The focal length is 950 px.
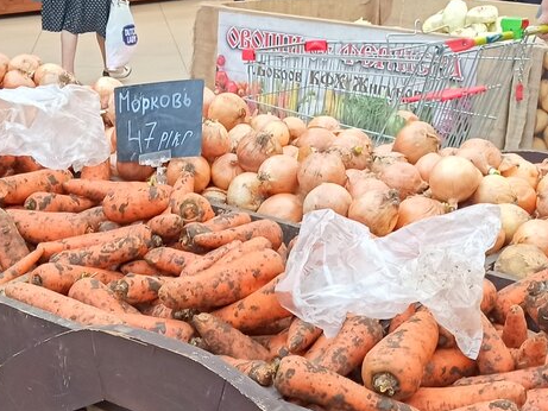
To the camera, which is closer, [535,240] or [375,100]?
[535,240]

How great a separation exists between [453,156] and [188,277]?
892mm

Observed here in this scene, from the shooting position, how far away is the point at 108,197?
206 centimetres

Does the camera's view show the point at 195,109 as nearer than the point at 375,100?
Yes

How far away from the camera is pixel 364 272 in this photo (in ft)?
5.17

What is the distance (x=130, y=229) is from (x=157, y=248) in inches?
2.8

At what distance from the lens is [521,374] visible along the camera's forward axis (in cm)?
145

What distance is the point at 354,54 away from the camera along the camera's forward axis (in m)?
4.11

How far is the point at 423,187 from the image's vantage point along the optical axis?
2.27 m

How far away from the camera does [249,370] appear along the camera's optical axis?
1.40 meters

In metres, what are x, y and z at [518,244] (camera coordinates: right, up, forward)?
(0.50, -0.08, 1.97)

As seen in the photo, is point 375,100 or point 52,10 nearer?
point 375,100

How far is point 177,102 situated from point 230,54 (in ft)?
9.33

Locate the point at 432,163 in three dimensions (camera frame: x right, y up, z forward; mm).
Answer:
(386, 102, 2353)

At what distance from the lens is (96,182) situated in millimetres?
2202

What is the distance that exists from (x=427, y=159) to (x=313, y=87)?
1.73 meters

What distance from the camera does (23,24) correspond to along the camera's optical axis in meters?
11.0

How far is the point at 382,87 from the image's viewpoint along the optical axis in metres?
3.89

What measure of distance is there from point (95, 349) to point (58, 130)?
3.61 feet

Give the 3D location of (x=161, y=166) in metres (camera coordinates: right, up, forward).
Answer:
(-0.29, 0.10, 2.39)

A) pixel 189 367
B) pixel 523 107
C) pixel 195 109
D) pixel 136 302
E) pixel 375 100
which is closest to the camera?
pixel 189 367

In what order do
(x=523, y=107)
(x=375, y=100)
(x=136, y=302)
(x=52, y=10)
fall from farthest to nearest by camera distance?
(x=52, y=10) → (x=523, y=107) → (x=375, y=100) → (x=136, y=302)

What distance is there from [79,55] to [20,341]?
26.4 ft
